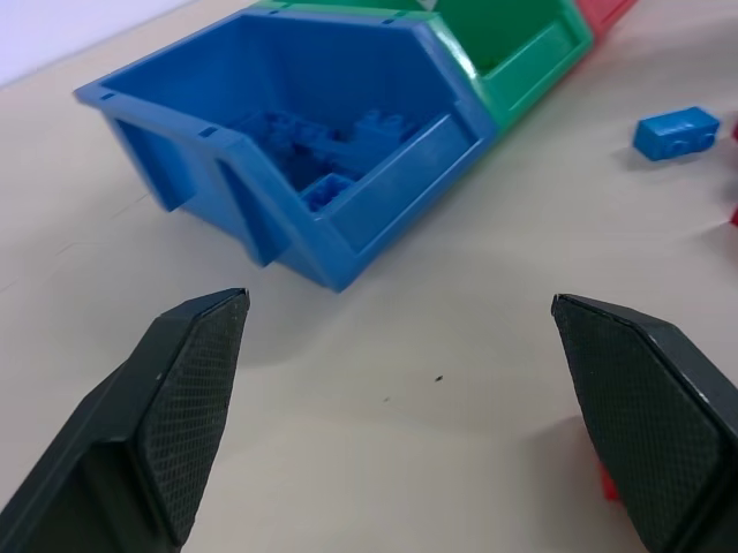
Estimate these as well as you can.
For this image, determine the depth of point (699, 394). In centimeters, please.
Point (699, 394) sits about 6.2 cm away.
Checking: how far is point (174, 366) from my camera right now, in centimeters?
It's 6.6 cm away.
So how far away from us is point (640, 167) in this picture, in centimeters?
Its depth is about 23.4 cm.
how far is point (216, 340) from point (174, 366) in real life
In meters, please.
The distance is about 0.017 m.
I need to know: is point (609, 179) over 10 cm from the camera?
yes
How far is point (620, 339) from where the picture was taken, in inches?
It's about 3.1 in away.
